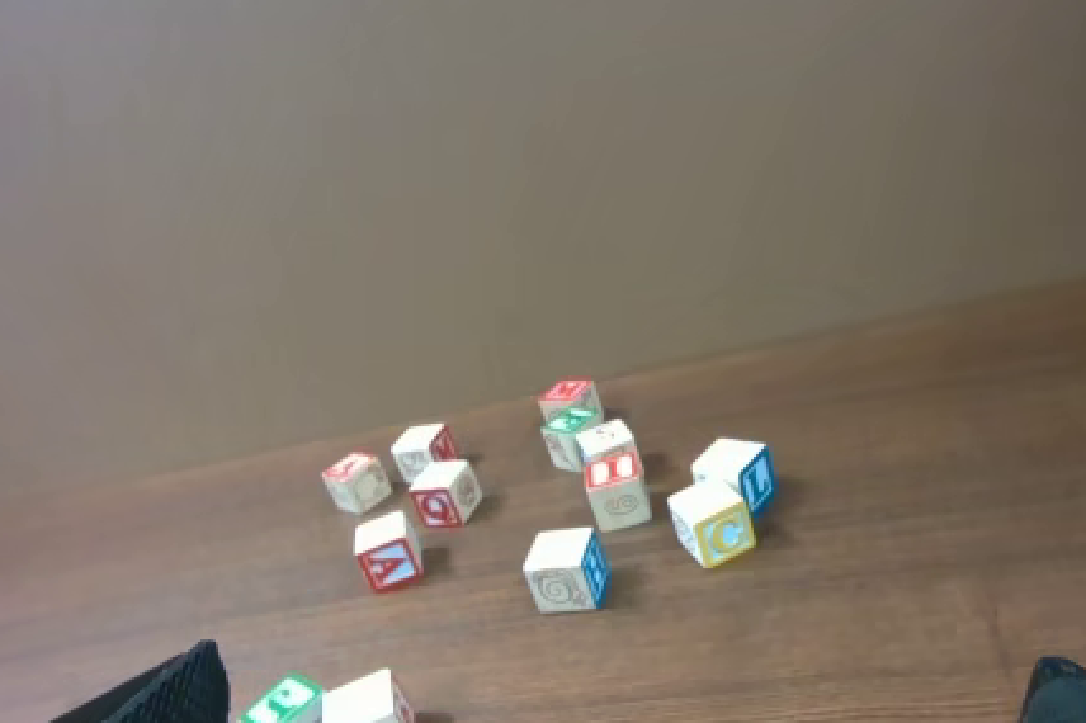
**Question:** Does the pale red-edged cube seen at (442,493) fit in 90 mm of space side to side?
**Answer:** yes

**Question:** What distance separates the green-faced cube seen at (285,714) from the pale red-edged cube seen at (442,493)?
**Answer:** 174 mm

